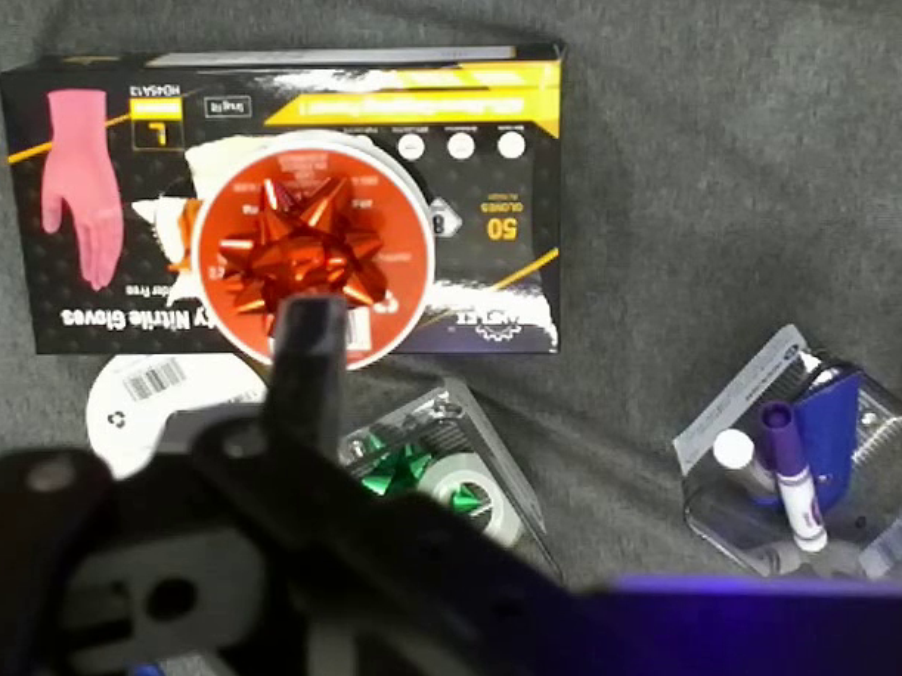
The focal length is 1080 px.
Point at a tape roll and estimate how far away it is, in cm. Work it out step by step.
Location: (458, 474)
Edges: (433, 462), (523, 523)
Size in pixels = √((523 - 433)² + (523 - 462)²) = 109 px
Real size ≈ 5.3 cm
Distance from the camera = focal length × real size / size in pixels = 1080 × 5.3 / 109 = 52.5 cm
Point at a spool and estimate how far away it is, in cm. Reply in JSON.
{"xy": [313, 157], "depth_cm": 42.9}
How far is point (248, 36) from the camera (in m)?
0.501
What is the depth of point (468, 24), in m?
0.490
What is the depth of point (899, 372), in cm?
53.2
